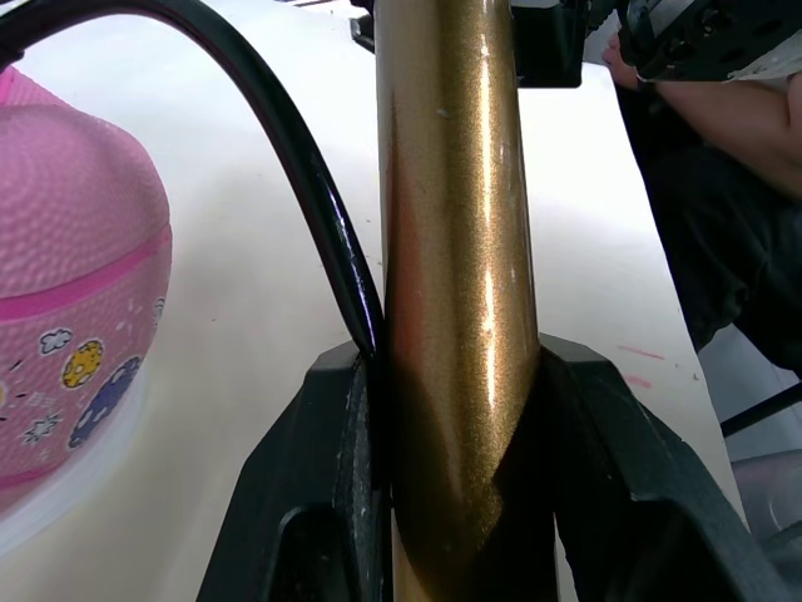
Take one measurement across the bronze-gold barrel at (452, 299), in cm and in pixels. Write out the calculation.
Actual span ≈ 2.5 cm
Edges: (386, 302), (533, 296)
Span in pixels = √((533 − 386)² + (302 − 296)²) = 147 px
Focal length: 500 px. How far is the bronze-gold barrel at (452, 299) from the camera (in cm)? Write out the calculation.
Distance from the camera = focal length × actual span / span in pixels = 500 × 2.5 / 147 = 8.5 cm
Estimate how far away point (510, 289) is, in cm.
8.0
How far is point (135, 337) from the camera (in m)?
0.117
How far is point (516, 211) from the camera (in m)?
0.086
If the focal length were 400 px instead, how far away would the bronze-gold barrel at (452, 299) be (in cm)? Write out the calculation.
Distance from the camera = focal length × actual span / span in pixels = 400 × 2.5 / 147 = 6.8 cm
